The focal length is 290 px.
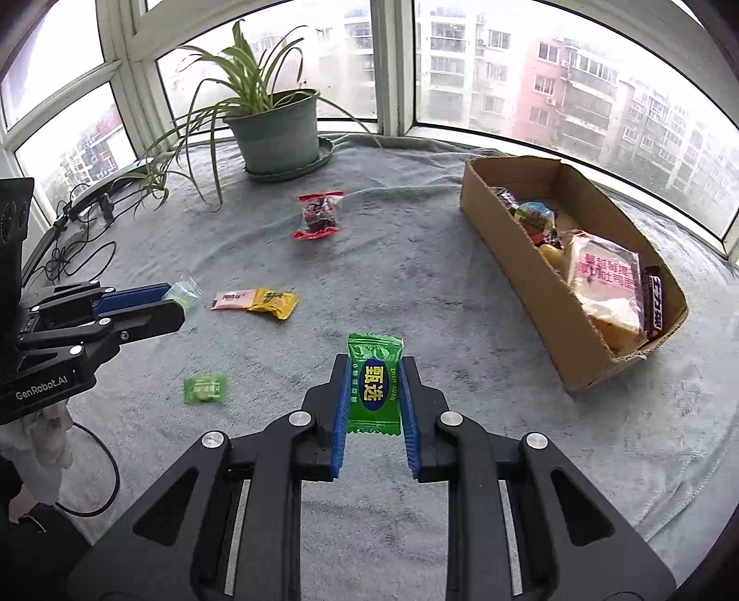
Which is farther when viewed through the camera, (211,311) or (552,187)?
(552,187)

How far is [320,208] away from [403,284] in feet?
0.39

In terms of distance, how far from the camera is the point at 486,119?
39.7 cm

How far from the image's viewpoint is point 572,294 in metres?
0.15

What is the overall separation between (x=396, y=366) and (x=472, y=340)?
11.5 centimetres

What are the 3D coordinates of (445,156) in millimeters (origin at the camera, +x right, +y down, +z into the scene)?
(114, -208, 393)

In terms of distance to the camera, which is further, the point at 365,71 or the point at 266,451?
the point at 365,71

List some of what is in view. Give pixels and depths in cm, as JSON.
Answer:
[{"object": "cardboard box", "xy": [521, 259], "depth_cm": 21.2}, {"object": "green candy packet", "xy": [373, 383], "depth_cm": 11.6}]

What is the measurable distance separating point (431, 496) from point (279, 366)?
14.5cm

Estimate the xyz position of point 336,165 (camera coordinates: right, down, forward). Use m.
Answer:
(-0.053, -0.193, 0.402)

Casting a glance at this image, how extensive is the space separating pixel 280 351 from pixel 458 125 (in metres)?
0.46

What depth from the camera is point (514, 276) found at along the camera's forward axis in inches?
9.18

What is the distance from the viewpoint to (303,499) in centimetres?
14.5

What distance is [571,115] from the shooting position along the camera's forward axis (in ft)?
1.05

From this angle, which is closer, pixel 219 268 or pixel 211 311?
pixel 211 311

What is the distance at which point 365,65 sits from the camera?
383mm

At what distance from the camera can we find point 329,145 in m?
0.43

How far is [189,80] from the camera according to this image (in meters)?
0.46
